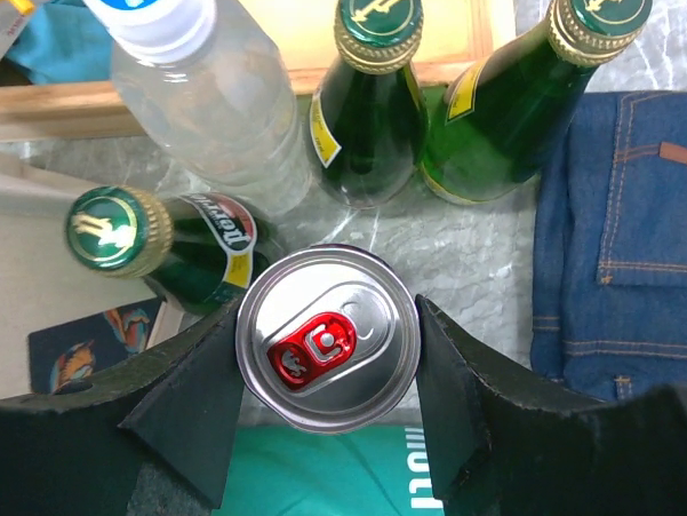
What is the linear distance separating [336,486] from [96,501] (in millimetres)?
222

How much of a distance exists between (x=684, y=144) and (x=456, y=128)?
17.8 cm

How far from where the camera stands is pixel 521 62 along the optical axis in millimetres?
172

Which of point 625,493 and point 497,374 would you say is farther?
point 497,374

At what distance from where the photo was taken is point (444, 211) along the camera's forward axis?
0.318m

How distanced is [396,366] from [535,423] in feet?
0.244

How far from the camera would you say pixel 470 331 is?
0.312m

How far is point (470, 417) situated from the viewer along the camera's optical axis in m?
0.076

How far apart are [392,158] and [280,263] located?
0.370 feet

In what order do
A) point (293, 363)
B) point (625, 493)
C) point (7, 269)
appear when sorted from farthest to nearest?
point (7, 269), point (293, 363), point (625, 493)

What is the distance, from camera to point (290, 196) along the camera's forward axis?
0.290 meters

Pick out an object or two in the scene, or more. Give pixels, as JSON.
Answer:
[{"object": "clear water bottle", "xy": [201, 84]}]

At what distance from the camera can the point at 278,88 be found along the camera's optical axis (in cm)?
17.2

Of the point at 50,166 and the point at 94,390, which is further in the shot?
the point at 50,166

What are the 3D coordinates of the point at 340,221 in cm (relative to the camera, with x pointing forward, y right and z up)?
(31.8, -0.2, 2.6)

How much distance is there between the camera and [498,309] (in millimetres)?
313

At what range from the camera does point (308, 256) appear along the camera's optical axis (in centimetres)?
12.5

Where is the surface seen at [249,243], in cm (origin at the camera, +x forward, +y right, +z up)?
(20.7, -4.3, 0.7)
